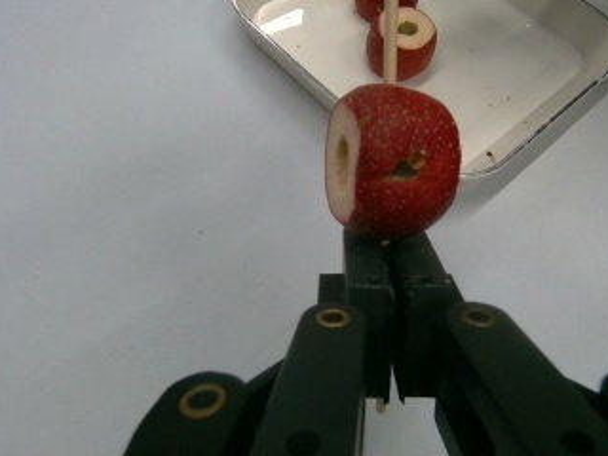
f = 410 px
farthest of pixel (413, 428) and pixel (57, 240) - Pixel (57, 240)
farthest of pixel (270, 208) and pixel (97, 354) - Pixel (270, 208)
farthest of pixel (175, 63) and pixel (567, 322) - Pixel (175, 63)
